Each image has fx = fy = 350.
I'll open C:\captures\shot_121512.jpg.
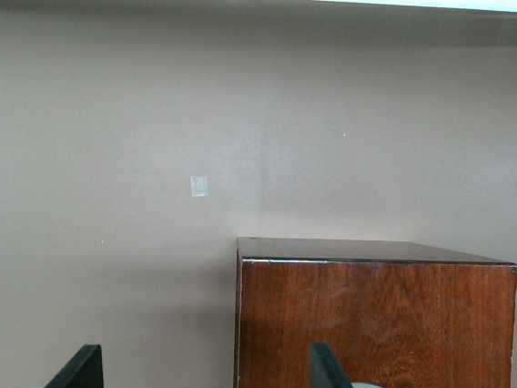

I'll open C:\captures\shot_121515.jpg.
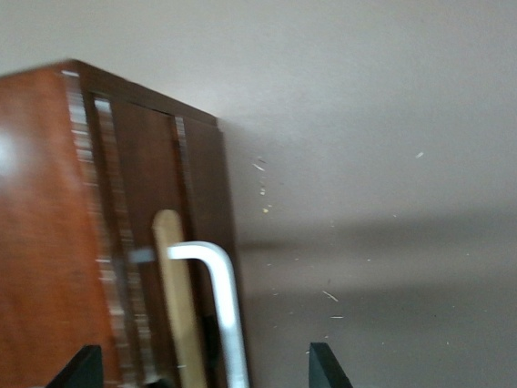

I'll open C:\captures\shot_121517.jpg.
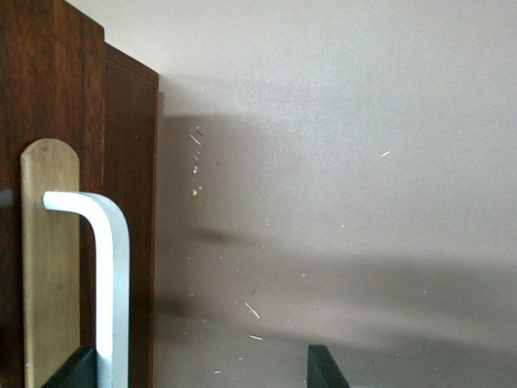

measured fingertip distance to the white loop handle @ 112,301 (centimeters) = 5.5
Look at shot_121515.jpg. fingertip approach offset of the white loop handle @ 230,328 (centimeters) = 3.6
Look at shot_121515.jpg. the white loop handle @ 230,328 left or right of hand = right
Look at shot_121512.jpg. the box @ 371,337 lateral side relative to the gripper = right
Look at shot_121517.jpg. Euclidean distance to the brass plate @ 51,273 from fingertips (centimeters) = 8.0
